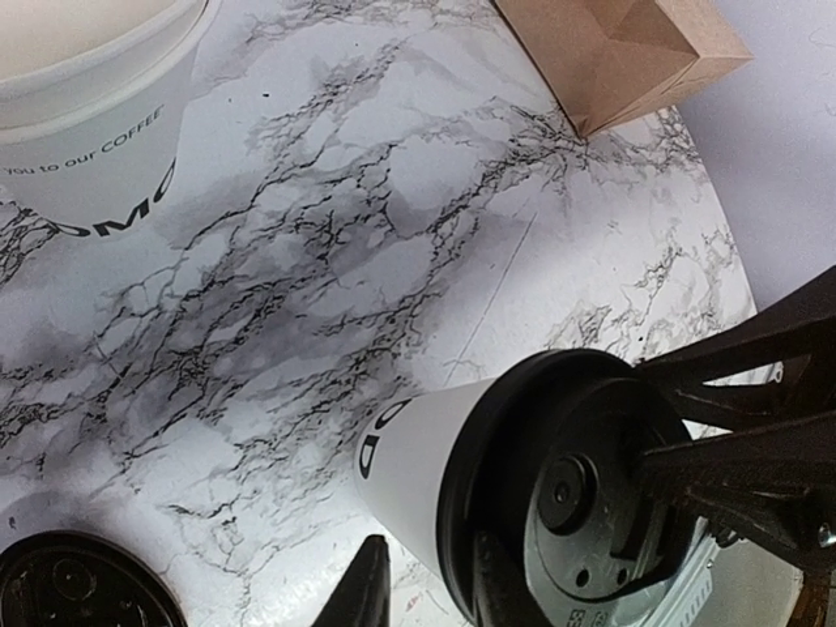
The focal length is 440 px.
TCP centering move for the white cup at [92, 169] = 0.088 meters left / 0.087 meters up
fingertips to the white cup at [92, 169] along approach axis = 0.033 meters
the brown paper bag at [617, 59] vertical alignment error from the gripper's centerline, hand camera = 0.151 meters up
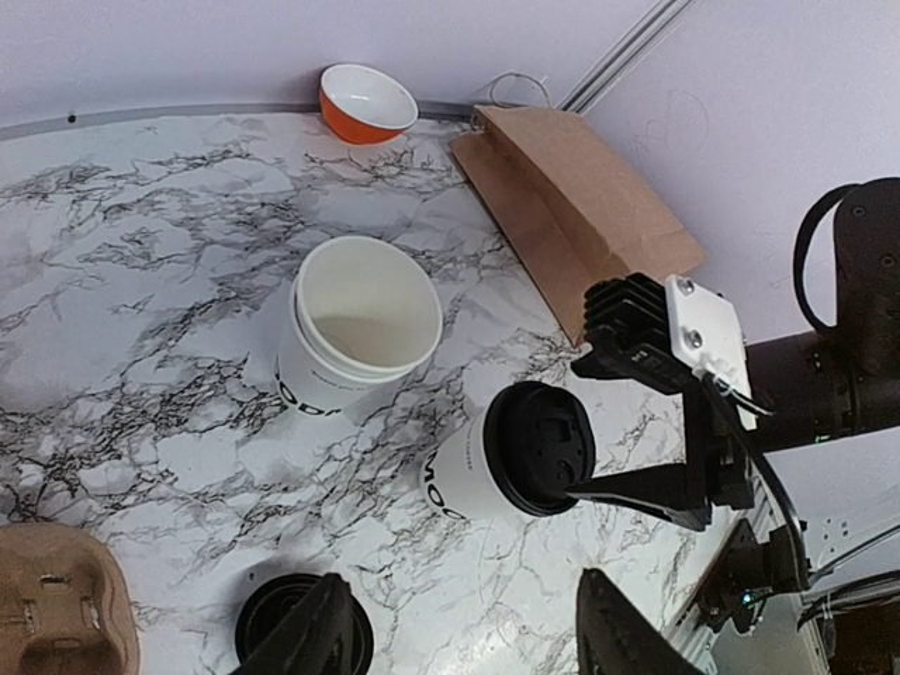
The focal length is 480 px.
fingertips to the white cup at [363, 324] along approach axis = 0.248 meters
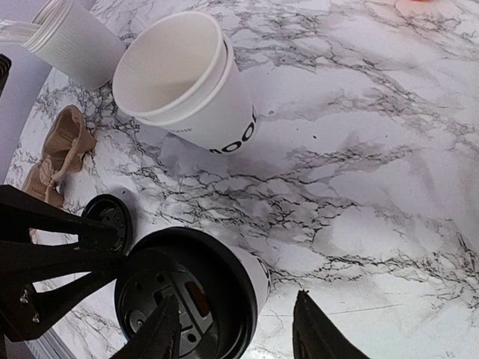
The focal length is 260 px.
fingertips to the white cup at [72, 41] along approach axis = 0.284 meters
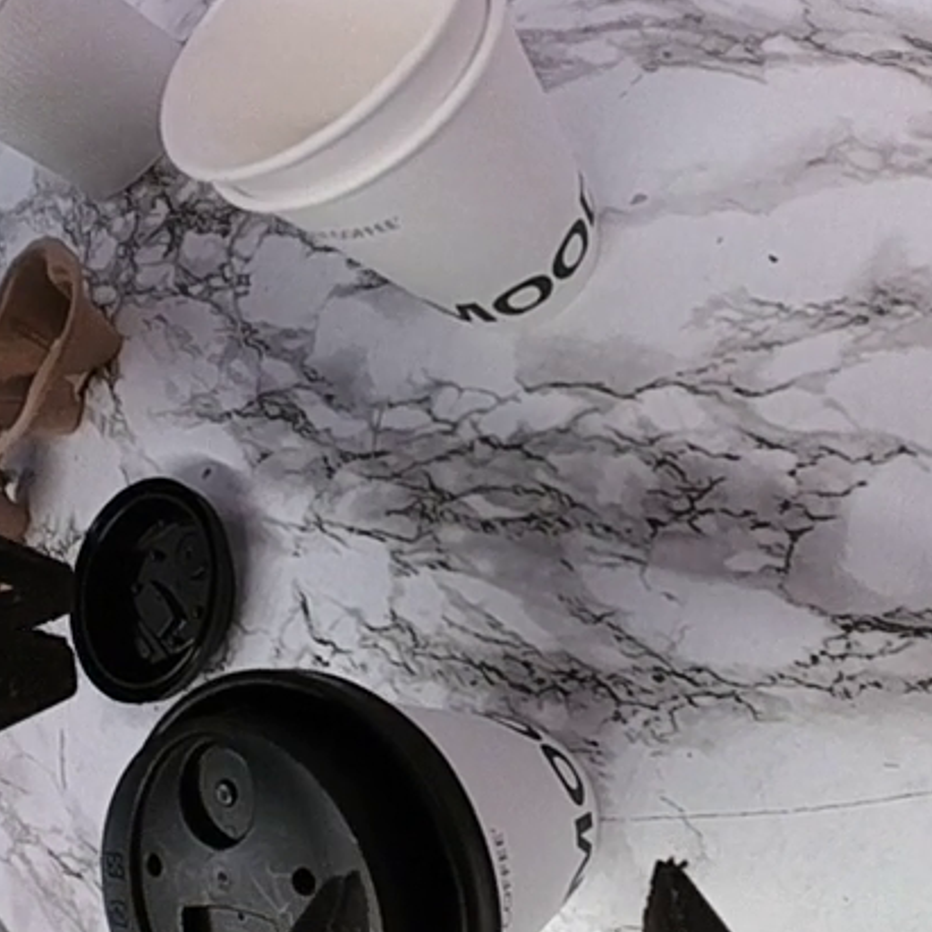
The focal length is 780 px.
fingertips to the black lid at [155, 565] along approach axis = 0.208 meters
